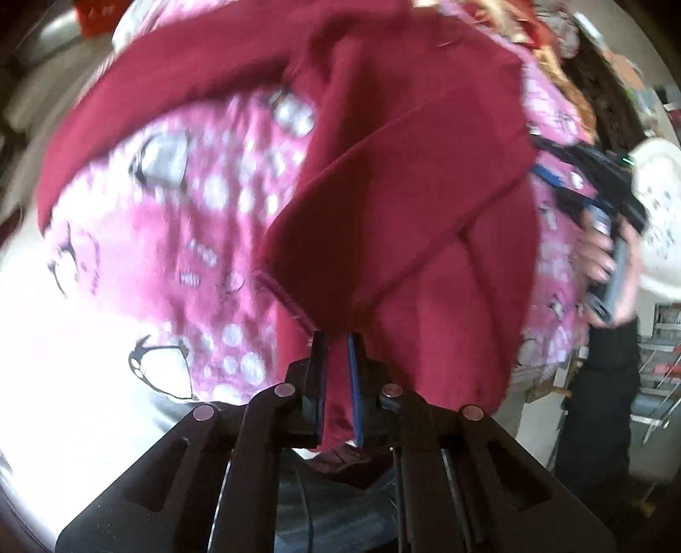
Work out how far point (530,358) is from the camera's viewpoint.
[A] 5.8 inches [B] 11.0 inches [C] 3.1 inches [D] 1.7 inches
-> B
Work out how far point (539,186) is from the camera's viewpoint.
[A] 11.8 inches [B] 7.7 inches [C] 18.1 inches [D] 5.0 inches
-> A
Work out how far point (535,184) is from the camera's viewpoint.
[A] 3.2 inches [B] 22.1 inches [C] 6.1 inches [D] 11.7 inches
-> D
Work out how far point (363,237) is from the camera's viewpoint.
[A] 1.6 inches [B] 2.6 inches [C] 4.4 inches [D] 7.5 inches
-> D
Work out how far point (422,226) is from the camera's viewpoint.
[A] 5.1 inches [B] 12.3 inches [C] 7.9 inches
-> C
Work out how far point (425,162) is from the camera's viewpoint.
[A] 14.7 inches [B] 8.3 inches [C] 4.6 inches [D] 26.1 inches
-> B
